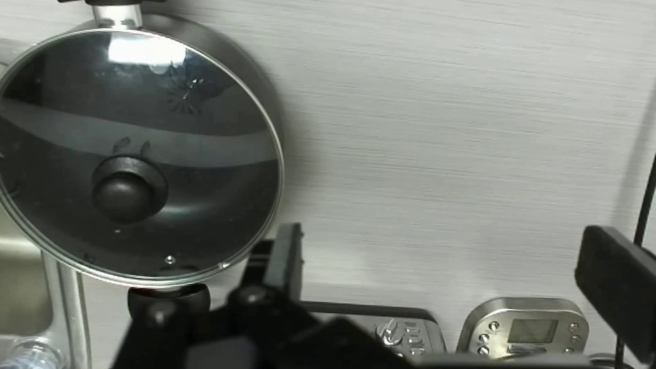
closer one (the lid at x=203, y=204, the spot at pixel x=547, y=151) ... The lid at x=203, y=204
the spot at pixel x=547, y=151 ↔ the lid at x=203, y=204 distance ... 14.6 in
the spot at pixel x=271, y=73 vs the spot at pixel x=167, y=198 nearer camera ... The spot at pixel x=167, y=198
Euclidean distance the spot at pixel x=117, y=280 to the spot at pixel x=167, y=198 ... 4.9 in
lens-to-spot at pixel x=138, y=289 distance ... 20.7 in
